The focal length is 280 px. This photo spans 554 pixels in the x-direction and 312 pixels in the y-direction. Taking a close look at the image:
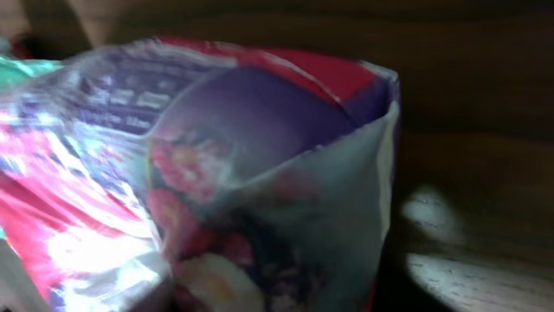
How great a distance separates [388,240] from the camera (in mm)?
89

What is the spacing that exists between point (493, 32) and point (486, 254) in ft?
0.186

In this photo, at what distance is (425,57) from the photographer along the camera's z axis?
0.066m

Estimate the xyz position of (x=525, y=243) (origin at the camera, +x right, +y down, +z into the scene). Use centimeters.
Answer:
(6.4, 2.3, 7.1)

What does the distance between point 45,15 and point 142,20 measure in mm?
64

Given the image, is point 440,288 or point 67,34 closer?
point 440,288

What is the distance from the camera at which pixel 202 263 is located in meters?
0.061

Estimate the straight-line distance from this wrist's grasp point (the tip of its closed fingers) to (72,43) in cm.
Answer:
13.0

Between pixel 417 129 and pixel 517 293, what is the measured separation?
5.3cm

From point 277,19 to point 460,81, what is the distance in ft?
0.162

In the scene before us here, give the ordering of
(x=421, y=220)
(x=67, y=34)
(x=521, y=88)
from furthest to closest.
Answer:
(x=67, y=34)
(x=421, y=220)
(x=521, y=88)

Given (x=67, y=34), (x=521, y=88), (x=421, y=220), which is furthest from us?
(x=67, y=34)

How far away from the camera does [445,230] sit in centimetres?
7.9

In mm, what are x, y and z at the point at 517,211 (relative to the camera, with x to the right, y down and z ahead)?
(60, 14, 69)

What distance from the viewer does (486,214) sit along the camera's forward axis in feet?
0.237

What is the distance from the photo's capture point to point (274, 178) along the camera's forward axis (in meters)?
0.059

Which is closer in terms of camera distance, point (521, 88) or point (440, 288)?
point (521, 88)

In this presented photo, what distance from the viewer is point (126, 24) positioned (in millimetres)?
107

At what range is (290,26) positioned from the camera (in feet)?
0.257

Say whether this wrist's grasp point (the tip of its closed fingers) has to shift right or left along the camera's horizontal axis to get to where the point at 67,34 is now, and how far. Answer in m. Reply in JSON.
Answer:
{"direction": "left", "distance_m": 0.094}

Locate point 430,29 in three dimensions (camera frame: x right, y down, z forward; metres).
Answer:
(0.036, -0.029, 0.064)

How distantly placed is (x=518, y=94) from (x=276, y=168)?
0.182ft

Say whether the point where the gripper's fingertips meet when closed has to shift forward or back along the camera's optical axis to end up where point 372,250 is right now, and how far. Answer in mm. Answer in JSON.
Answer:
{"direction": "back", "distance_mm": 26}

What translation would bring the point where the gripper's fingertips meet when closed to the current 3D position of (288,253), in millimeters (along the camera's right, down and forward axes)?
(3, -14, -35)

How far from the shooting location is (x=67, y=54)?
0.132m
